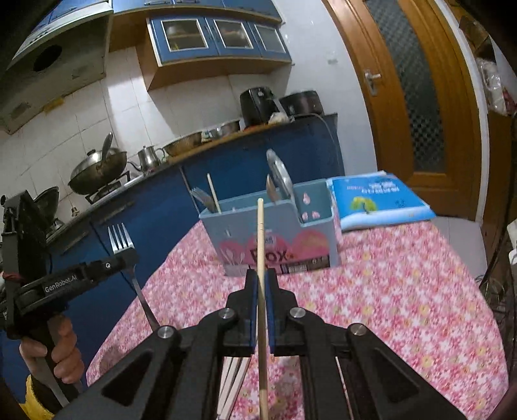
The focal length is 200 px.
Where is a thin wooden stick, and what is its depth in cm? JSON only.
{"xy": [262, 365], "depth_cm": 9.5}
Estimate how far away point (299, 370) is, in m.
0.15
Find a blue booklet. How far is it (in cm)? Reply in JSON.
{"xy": [368, 200], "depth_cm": 37.7}
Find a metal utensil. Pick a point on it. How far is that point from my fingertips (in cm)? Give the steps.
Where the fingertips would meet: pixel (260, 279), depth ~ 12.9 cm
Metal utensil: pixel (203, 197), depth ~ 32.0 cm
Forward = object depth - fingertip depth = 32.0 - 12.9 = 19.1 cm
Right of the fingertips ~ -9.3 cm
Down from the fingertips ~ -8.2 cm
Total distance = sqrt(forward**2 + right**2 + down**2) = sqrt(19.1**2 + (-9.3)**2 + (-8.2)**2) = 22.8 cm
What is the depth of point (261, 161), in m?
0.92
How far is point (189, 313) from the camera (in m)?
0.26
